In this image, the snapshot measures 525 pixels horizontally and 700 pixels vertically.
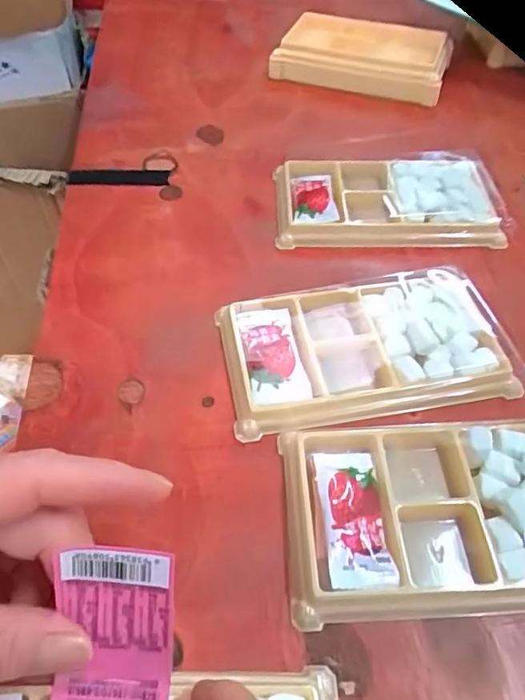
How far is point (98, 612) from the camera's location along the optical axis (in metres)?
0.17

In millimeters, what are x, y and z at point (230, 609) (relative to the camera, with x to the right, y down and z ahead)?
(-12, 97, 204)

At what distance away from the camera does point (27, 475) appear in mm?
158

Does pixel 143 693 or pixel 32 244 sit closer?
pixel 143 693

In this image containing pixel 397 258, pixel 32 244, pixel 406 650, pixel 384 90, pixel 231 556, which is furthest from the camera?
pixel 32 244

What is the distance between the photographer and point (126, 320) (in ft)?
0.95

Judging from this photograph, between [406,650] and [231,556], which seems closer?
[406,650]

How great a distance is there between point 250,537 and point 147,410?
0.250 feet

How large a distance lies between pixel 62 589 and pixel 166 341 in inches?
5.40

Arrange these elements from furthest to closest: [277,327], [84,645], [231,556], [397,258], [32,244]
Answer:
[32,244], [397,258], [277,327], [231,556], [84,645]

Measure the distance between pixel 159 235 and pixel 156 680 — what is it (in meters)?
0.24

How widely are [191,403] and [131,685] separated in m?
0.12

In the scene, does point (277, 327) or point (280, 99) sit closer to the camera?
point (277, 327)

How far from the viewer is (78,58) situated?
1244 millimetres

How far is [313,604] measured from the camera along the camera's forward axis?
19.5cm

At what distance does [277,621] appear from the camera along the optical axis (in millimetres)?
200

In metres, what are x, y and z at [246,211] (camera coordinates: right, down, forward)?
(-0.011, -0.089, 0.351)

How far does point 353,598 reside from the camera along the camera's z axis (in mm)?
195

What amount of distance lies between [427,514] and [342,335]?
0.304 ft

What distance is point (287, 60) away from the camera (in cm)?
45.7

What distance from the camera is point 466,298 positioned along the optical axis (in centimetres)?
28.5

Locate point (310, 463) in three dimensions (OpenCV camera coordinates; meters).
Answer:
(0.021, 0.048, 0.232)

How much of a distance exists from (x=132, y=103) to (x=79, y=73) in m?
0.98
